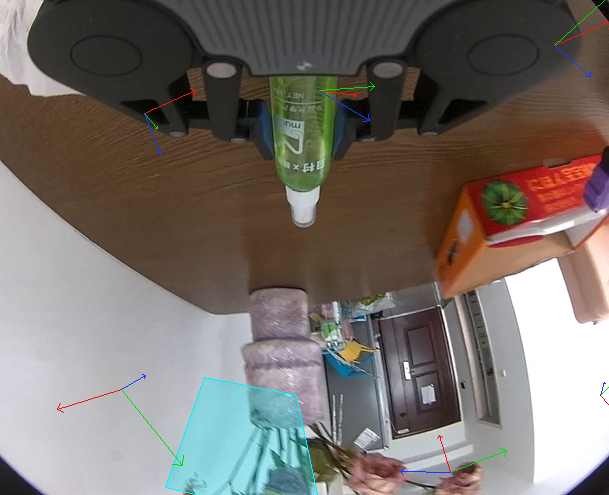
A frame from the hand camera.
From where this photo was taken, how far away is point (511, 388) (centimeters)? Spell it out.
Two hundred two centimetres
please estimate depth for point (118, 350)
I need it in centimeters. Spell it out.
Thirty-one centimetres
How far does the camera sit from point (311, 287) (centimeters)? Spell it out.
Fifty centimetres
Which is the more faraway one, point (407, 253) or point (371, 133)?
Point (407, 253)
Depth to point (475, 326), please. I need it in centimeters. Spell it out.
Three hundred seventeen centimetres
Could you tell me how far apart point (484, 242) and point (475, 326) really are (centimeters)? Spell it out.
Three hundred ninety-three centimetres
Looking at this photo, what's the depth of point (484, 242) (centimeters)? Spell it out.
Twenty-four centimetres
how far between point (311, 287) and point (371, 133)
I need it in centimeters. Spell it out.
Forty-three centimetres
